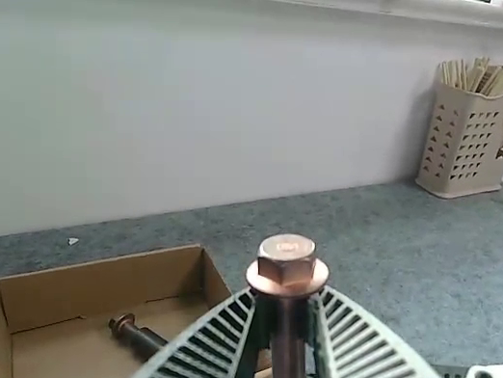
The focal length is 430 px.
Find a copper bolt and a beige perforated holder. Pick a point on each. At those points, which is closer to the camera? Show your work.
Copper bolt: at (286, 272), depth: about 11.4 cm
Beige perforated holder: at (474, 129), depth: about 59.6 cm
Compare the depths: 11.4 < 59.6
Closer to the camera: copper bolt
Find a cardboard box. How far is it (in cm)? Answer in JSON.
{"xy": [59, 364], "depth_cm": 31.1}
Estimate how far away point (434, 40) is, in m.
0.586
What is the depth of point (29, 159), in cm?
41.4
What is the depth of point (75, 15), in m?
0.376
